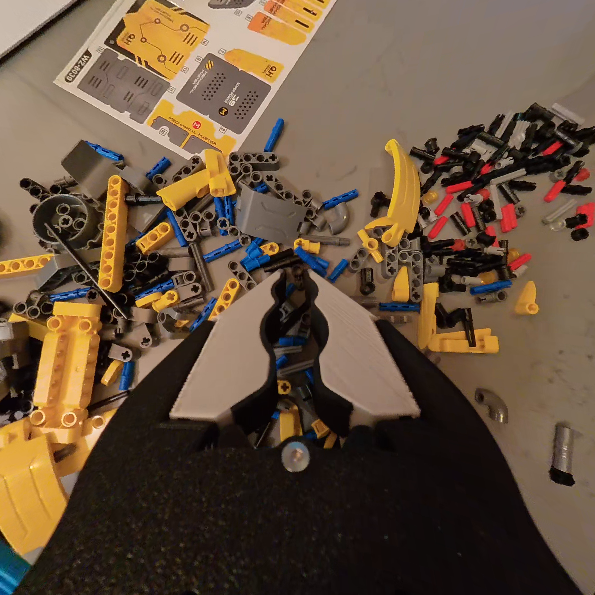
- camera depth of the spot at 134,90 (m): 0.167
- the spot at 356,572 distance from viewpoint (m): 0.038
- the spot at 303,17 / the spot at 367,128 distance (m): 0.095
